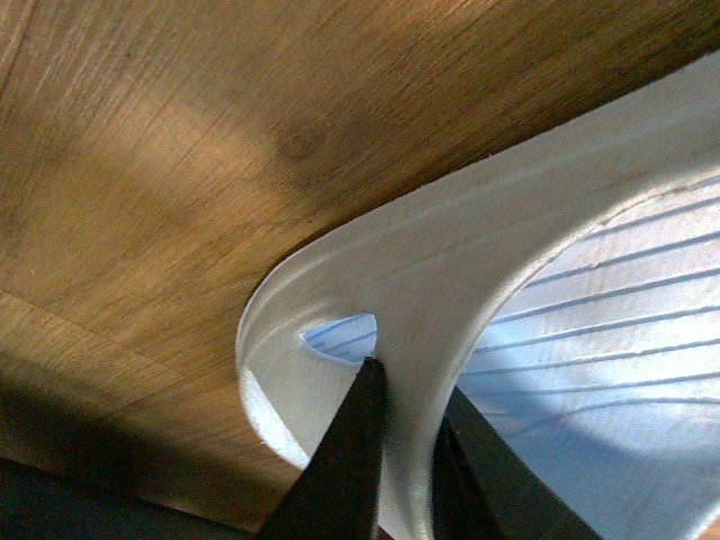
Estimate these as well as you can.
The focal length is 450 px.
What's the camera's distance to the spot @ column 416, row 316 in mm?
89 mm
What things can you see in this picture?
black gripper fingers, a pale item with a striped interior, a wooden surface
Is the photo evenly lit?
No, some parts of the scene are brightly lit while the lower left corner is in dark shadow.
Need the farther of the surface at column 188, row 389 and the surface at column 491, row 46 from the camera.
The surface at column 188, row 389
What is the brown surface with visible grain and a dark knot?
a wooden surface
